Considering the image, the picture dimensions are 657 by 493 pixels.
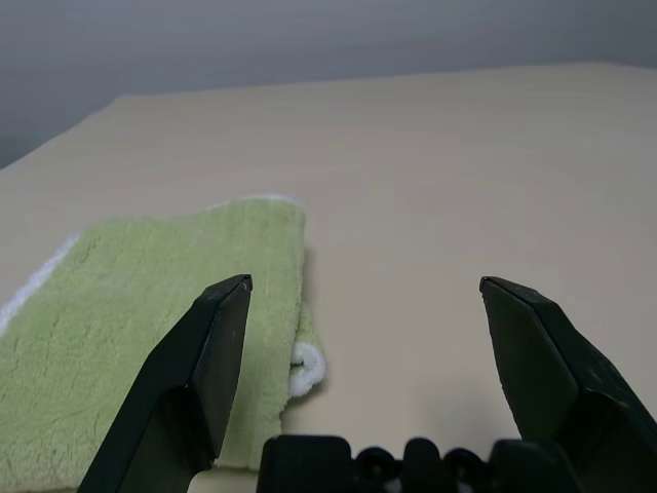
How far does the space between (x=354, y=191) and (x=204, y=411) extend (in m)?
0.290

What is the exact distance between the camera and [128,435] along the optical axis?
6.5 centimetres

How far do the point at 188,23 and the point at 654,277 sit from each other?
2.463ft

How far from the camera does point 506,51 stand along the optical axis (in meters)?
0.719

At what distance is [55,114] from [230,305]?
0.883 m

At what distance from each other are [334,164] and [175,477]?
1.169 feet

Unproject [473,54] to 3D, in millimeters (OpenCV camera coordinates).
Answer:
(261, -350, 721)

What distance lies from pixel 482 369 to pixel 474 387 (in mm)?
12

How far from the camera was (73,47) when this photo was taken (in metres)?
0.717

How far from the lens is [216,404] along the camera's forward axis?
0.289 feet

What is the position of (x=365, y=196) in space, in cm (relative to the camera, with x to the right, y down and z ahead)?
(3.2, -4.5, 34.3)

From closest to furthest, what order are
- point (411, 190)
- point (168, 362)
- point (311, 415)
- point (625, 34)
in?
1. point (168, 362)
2. point (311, 415)
3. point (411, 190)
4. point (625, 34)

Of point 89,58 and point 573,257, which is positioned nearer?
point 573,257

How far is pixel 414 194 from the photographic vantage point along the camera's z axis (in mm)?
343

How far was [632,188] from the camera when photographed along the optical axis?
0.334 m

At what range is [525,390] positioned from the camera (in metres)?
0.089

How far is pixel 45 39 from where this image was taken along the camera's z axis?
27.98 inches

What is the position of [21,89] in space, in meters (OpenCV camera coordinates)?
(-0.575, -0.299, 0.752)

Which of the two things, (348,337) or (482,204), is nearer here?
(348,337)

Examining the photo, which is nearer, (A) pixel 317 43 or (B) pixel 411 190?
(B) pixel 411 190

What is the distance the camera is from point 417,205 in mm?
325

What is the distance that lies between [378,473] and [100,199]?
0.378m

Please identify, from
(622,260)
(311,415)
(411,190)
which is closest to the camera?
(311,415)
